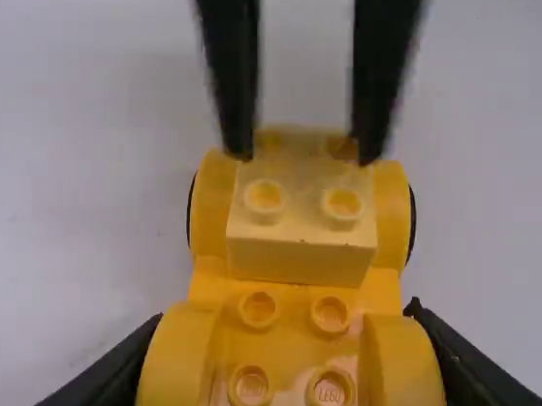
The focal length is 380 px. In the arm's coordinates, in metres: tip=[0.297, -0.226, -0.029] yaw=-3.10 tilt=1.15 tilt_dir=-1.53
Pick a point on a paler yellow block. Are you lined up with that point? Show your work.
Paler yellow block: at (302, 262)
Spot straight below the gripper: (290, 331)
Error right in the picture ≈ 0.003 m
Error up in the picture ≈ 0.009 m
Picture right, in the arm's axes = (cos(yaw), sin(yaw)) = (cos(-3.10), sin(-3.10)) = (-0.999, -0.042)
Picture up, in the arm's axes = (-sin(yaw), cos(yaw)) = (0.042, -0.999)
Move = error right · picture right + error up · picture up = 0.003 · (-0.999, -0.042) + 0.009 · (0.042, -0.999) = (-0.003, -0.009) m
Target = tip + move = (0.297, -0.226) + (-0.003, -0.009) = (0.294, -0.235) m
Length of the move = √((-0.003)² + (-0.009)²) = 0.009 m
Lined up (within 0.02 m)? 0.009 < 0.02, so yes
